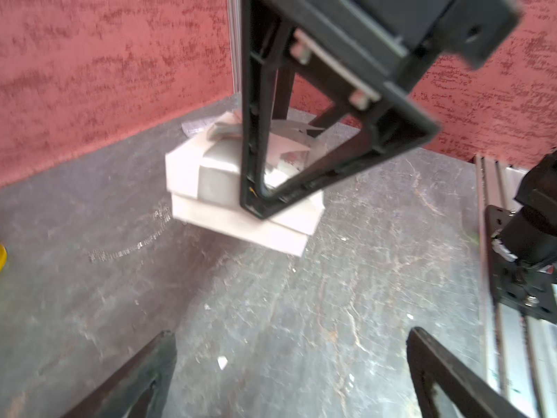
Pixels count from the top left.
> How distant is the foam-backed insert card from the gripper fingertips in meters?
0.080
